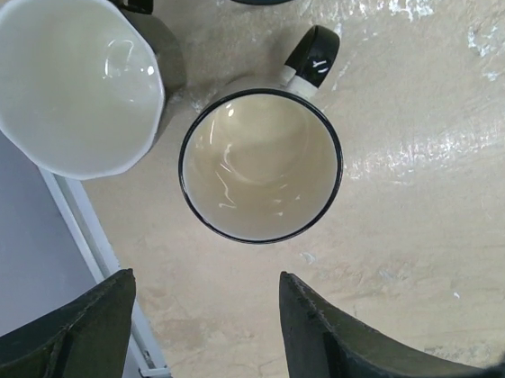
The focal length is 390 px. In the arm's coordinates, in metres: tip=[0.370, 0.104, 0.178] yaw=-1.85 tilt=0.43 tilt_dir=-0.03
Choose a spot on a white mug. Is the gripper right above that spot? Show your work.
White mug: pixel (259, 157)
Spot straight below the gripper: (238, 158)
Offset right in the image ≈ 0.016 m
Offset up in the image ≈ 0.002 m
Image right, in the arm's axes = (cos(yaw), sin(yaw)) = (cos(-1.85), sin(-1.85)) = (-0.276, -0.961)
Image up, in the arm's axes = (-sin(yaw), cos(yaw)) = (0.961, -0.276)
Move = offset right × image right + offset up × image up = 0.016 × (-0.276, -0.961) + 0.002 × (0.961, -0.276) = (-0.002, -0.016) m
Target = tip + move = (0.370, 0.104) + (-0.002, -0.016) = (0.368, 0.088) m
Distance to move = √((-0.002)² + (-0.016)²) = 0.016 m
Lined up (within 0.02 m)? 0.016 < 0.02, so yes
